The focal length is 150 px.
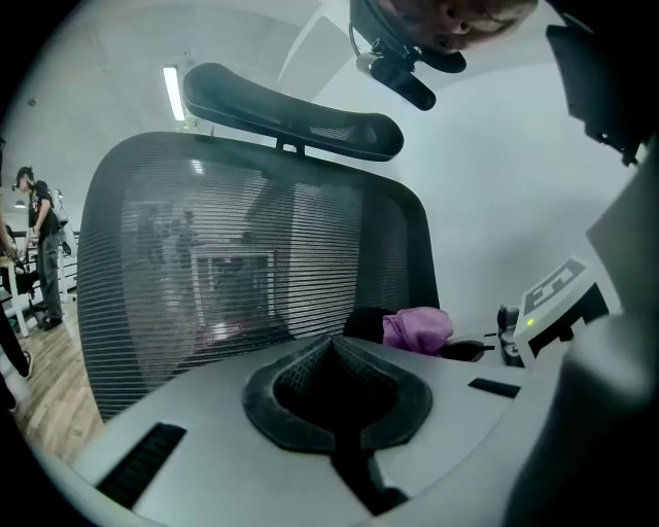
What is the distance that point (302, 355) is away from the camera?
0.079 metres

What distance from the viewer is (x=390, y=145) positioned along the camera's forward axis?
0.228m

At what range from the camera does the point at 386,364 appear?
6.7 cm

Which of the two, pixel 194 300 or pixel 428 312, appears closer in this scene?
pixel 194 300

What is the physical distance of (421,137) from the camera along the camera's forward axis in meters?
0.341

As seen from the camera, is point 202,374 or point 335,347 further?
point 335,347

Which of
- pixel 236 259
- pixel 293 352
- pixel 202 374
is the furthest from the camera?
pixel 236 259

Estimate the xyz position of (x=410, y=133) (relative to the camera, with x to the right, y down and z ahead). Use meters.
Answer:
(0.240, -0.397, 0.361)

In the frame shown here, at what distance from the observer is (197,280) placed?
0.103 m

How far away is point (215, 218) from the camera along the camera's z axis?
121mm

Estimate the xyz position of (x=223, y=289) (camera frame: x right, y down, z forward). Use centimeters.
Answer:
(-8.8, 2.2, 11.2)

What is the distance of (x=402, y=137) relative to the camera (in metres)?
0.229

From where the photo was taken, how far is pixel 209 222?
117 millimetres

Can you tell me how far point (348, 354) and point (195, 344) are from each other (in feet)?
0.383

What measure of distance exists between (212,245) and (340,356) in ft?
0.441

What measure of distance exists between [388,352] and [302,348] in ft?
0.168

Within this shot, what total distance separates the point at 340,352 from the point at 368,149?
275 mm
